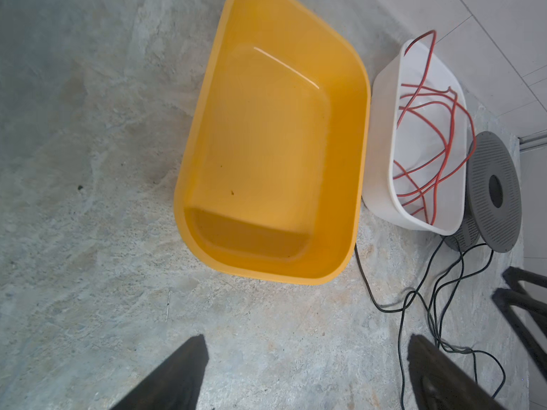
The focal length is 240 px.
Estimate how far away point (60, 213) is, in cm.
17.6
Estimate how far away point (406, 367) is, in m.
0.349
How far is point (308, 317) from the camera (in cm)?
27.4
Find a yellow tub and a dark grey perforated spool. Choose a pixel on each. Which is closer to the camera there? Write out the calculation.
Yellow tub: pixel (268, 190), depth ≈ 25.8 cm
Dark grey perforated spool: pixel (494, 194), depth ≈ 42.1 cm
Compare the depths: 25.8 < 42.1
Answer: yellow tub
